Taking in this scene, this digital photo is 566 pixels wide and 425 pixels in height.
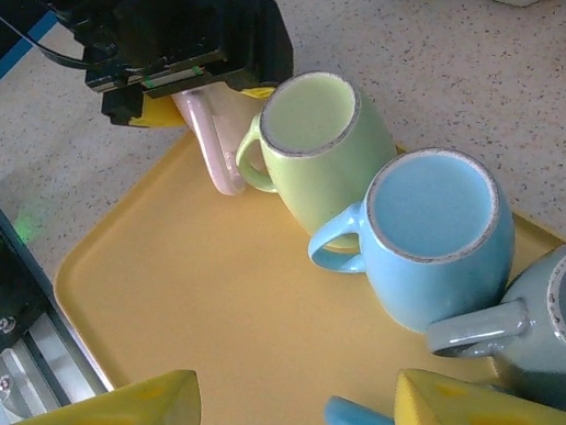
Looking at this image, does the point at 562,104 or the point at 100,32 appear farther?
the point at 562,104

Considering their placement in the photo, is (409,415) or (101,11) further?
(101,11)

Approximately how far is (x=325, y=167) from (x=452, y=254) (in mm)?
81

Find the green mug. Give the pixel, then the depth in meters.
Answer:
(323,145), 0.221 meters

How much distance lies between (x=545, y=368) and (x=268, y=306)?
0.18 m

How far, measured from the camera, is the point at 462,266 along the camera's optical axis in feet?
0.58

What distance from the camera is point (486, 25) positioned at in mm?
348

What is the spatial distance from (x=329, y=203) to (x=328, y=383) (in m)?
0.12

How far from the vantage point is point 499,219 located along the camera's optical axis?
0.18 meters

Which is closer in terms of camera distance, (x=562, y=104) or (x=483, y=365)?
(x=483, y=365)

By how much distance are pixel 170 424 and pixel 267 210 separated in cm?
27.0

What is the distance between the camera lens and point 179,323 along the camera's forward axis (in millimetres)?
322

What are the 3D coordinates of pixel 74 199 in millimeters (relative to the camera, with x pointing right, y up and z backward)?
(-206, 13, -426)

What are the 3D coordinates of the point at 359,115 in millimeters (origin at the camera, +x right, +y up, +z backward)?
(39, 49, -222)

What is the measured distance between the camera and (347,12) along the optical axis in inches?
16.08

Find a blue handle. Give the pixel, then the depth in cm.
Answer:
(360, 423), 18.7 cm

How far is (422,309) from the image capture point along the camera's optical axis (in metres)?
0.21

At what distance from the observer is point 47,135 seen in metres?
0.49

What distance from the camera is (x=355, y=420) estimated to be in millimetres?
191
